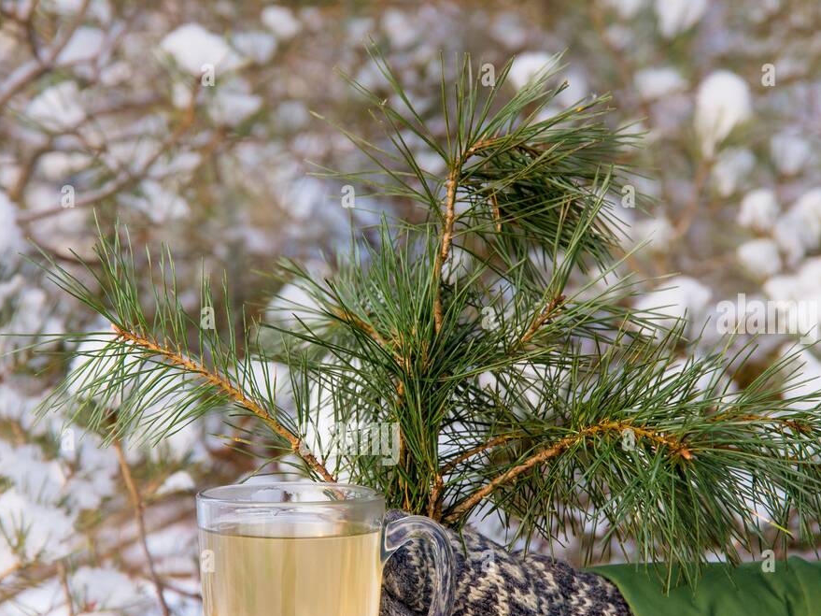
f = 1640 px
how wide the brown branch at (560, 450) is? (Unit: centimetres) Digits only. 0.7
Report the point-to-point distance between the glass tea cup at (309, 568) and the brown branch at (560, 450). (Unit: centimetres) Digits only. 14.9
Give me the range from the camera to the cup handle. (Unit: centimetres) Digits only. 79.3
